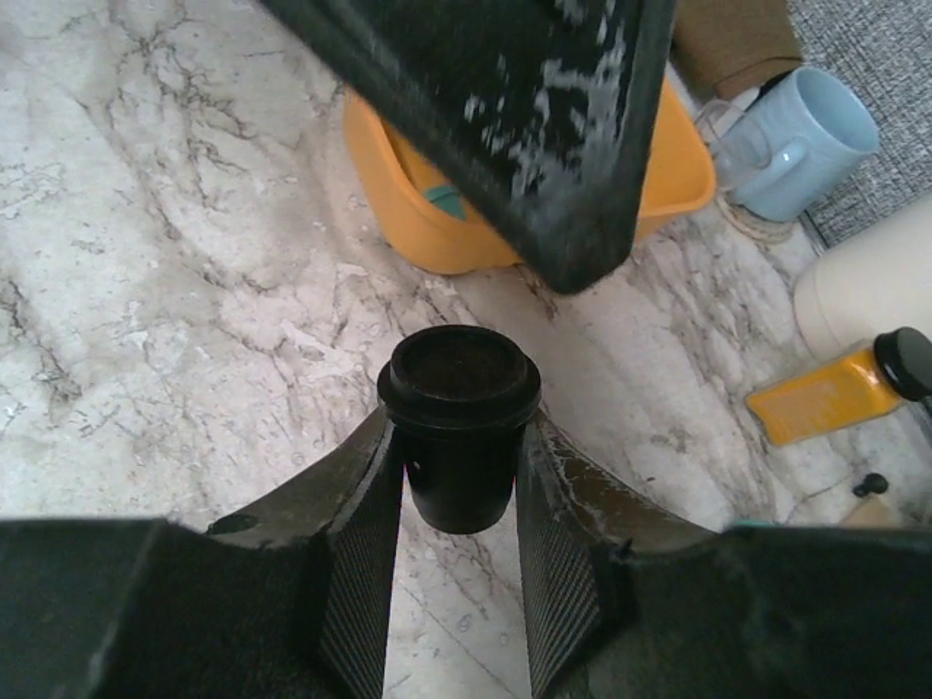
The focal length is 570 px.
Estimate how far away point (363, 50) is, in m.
0.066
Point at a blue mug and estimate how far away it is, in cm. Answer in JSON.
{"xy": [820, 130], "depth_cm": 42.5}
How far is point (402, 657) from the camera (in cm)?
26.0
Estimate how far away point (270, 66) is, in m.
0.364
